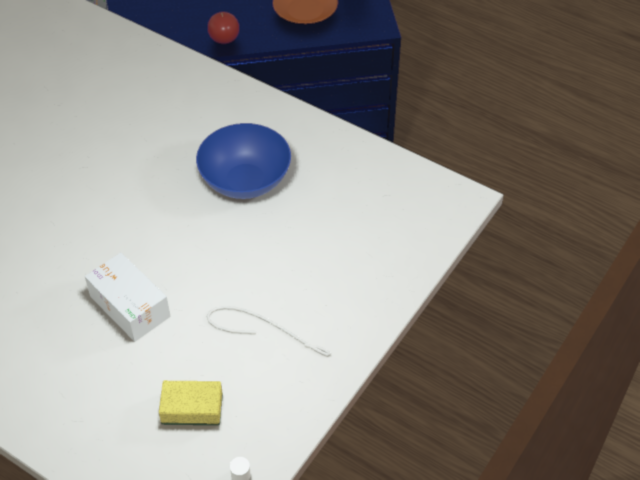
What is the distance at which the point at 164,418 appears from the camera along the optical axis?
159.6cm

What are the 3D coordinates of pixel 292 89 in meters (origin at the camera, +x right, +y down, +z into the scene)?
(-0.070, -0.385, 2.691)

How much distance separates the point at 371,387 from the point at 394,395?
0.06m

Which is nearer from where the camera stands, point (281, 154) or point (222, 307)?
point (222, 307)

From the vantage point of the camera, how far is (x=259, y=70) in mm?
2623

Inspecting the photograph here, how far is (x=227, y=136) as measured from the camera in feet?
6.37

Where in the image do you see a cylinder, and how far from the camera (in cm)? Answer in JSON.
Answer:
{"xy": [240, 469], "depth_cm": 153.4}

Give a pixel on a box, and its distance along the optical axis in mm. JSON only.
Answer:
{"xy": [128, 296], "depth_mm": 1693}

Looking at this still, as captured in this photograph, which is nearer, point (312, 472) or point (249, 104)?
point (249, 104)

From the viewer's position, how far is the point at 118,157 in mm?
1965

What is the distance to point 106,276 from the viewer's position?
67.64 inches

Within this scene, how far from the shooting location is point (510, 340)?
2707mm

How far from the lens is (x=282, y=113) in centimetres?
203.8

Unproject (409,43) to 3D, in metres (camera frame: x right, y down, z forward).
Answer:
(0.292, -0.642, 3.434)

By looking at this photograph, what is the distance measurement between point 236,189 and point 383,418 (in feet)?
2.94

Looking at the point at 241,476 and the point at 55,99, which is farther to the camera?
the point at 55,99

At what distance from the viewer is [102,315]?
174.0cm

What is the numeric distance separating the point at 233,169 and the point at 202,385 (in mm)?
481

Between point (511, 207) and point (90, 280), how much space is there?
158.1 centimetres
